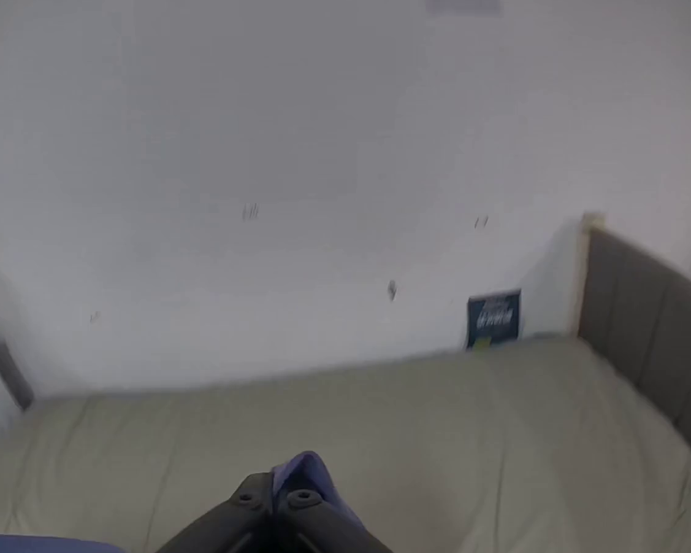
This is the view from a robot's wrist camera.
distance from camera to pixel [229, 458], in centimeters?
68.4
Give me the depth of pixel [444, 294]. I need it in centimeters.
99.6
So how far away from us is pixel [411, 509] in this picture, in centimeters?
51.5
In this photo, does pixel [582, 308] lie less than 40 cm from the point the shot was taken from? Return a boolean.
False
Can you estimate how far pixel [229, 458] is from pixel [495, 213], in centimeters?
93.0
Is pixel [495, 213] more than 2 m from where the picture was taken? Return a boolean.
False
